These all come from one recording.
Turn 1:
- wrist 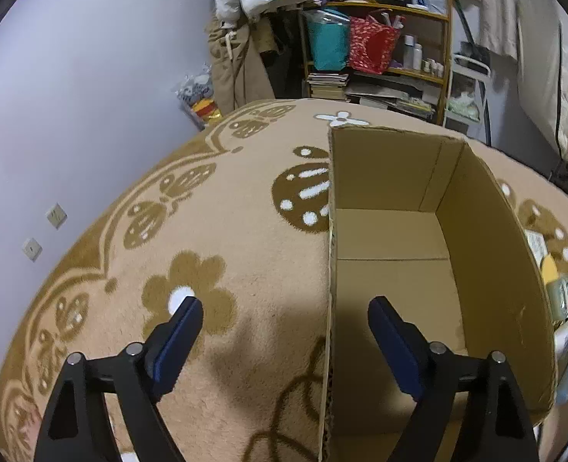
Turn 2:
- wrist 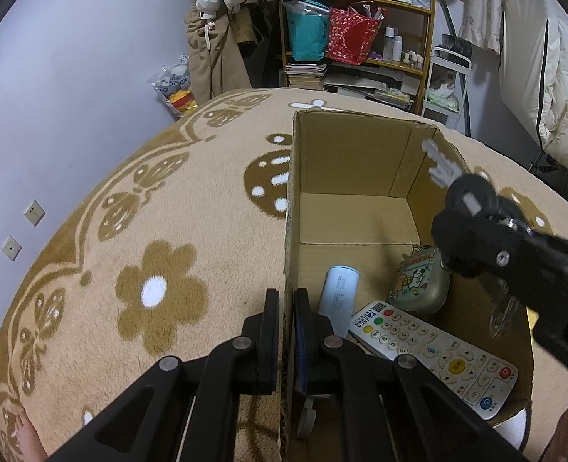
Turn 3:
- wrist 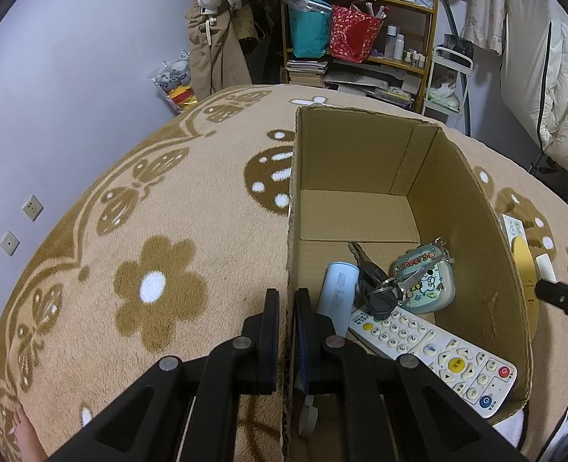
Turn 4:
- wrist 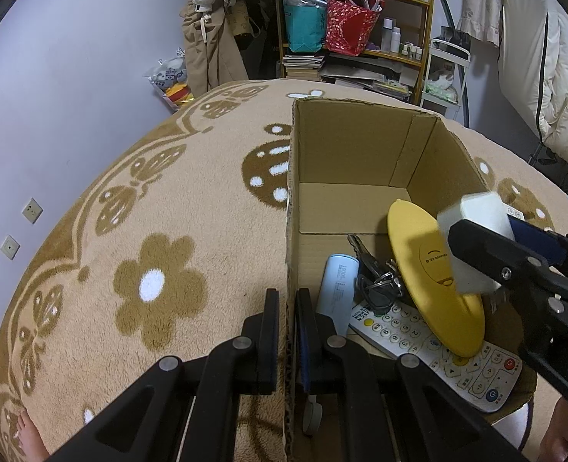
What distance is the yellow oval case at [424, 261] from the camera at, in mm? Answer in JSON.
{"answer_mm": 145}

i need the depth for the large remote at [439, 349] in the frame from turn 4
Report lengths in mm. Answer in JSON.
{"answer_mm": 112}

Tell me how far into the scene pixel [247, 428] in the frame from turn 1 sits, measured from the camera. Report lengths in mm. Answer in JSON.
{"answer_mm": 141}

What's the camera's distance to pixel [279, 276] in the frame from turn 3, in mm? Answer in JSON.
{"answer_mm": 209}

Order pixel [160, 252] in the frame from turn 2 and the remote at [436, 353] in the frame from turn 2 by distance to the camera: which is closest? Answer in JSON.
{"answer": "remote at [436, 353] in the frame from turn 2"}

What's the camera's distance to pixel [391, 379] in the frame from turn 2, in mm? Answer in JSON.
{"answer_mm": 61}

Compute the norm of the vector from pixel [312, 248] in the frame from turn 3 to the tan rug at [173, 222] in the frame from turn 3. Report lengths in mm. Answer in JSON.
{"answer_mm": 159}

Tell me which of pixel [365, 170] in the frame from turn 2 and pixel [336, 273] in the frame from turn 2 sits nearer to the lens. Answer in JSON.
{"answer": "pixel [336, 273] in the frame from turn 2"}

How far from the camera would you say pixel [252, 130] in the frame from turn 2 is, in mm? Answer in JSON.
{"answer_mm": 376}

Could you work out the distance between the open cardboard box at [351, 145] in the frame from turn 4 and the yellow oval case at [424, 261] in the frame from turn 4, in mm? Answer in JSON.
{"answer_mm": 130}

